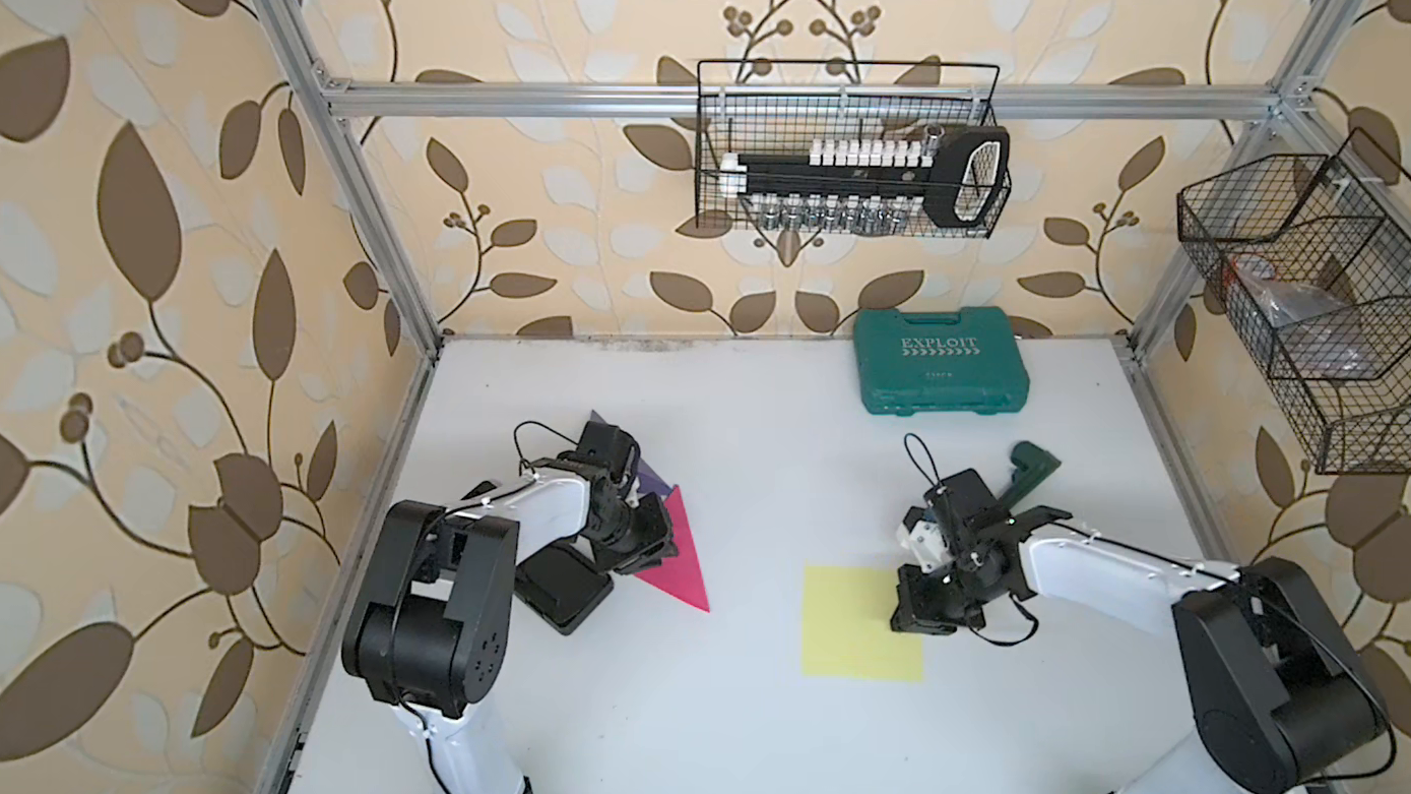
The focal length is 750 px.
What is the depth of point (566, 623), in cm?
90.0
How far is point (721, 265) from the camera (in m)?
1.153
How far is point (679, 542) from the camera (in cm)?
99.4
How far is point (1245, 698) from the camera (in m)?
0.454
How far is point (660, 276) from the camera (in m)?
1.182
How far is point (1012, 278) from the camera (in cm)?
117.0
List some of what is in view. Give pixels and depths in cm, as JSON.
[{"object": "black socket holder tool", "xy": [950, 176], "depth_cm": 85.5}, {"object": "green tool case", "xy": [940, 358], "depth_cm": 113.8}, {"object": "plastic bag in basket", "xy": [1313, 331], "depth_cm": 71.1}]
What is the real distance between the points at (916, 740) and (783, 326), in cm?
66.4
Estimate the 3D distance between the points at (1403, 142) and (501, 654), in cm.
101.1
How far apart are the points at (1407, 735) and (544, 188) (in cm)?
119.5
